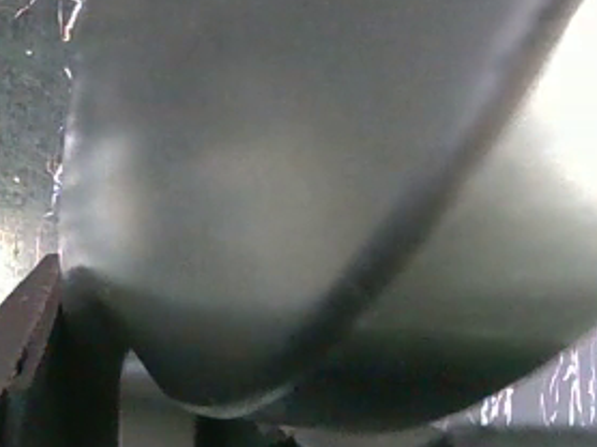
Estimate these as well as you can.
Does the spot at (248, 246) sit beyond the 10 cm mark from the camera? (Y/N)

N.

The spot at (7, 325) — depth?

About 10.1 cm from the camera.

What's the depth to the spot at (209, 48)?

7.8 cm from the camera.

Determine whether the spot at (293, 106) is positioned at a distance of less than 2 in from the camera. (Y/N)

N.

